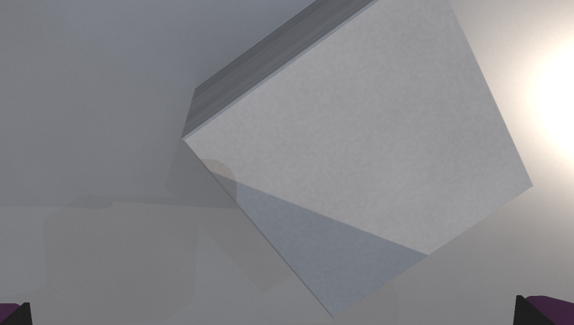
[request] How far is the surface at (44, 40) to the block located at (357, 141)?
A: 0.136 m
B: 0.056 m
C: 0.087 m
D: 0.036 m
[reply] C
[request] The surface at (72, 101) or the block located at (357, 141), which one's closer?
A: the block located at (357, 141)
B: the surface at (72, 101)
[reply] A
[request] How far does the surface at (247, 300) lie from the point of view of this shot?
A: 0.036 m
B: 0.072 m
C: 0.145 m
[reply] C
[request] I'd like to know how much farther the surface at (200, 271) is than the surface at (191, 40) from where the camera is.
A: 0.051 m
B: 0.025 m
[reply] B
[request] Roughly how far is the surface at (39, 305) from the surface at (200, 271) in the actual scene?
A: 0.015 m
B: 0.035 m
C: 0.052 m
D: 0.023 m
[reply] C
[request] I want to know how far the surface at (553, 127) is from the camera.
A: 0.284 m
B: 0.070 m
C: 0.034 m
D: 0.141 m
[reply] D
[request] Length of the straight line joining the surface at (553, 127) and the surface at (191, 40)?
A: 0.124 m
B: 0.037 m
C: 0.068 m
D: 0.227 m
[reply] A
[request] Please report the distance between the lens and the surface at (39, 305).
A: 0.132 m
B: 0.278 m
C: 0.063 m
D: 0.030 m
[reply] A
